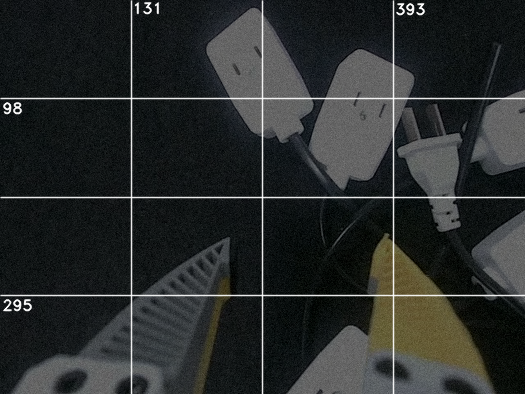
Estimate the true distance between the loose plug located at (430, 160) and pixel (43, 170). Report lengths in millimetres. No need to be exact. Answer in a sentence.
The direct distance between the loose plug located at (430, 160) and pixel (43, 170) works out to 168 millimeters.
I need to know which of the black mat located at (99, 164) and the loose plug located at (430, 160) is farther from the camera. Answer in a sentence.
Between the black mat located at (99, 164) and the loose plug located at (430, 160), the greater distance from the camera belongs to the black mat.
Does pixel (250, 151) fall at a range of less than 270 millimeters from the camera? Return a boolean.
True
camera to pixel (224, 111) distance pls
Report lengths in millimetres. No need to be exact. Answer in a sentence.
The camera depth at pixel (224, 111) is 175 millimeters.
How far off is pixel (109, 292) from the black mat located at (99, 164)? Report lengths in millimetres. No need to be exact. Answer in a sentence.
Going straight from the black mat located at (99, 164) to pixel (109, 292) covers 58 millimeters.
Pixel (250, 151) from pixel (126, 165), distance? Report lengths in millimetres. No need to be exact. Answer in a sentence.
Pixel (250, 151) and pixel (126, 165) are 57 millimeters apart.
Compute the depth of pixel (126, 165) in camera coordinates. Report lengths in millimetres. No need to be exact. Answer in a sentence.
Seen from the camera, pixel (126, 165) lies at a depth of 172 millimeters.
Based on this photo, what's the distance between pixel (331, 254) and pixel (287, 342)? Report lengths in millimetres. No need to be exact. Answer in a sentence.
In the real scene, pixel (331, 254) and pixel (287, 342) are separated by 41 millimeters, point to point.
